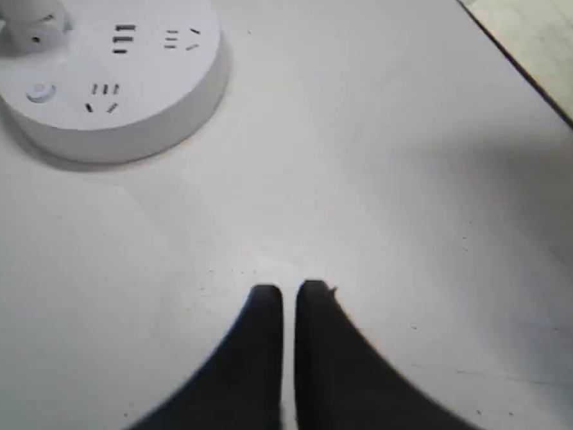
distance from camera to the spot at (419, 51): 15 inches
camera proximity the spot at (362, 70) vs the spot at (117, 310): The spot at (117, 310)
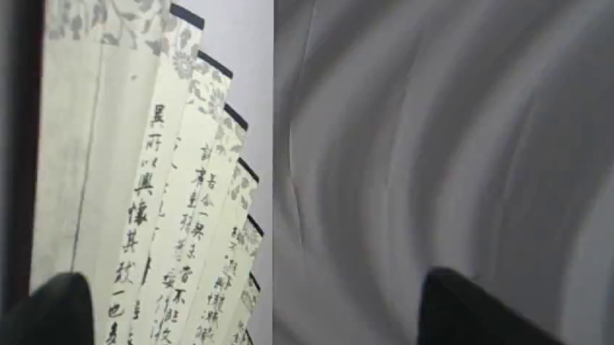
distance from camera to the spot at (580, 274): 62 inches
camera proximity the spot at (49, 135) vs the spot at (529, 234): The spot at (49, 135)
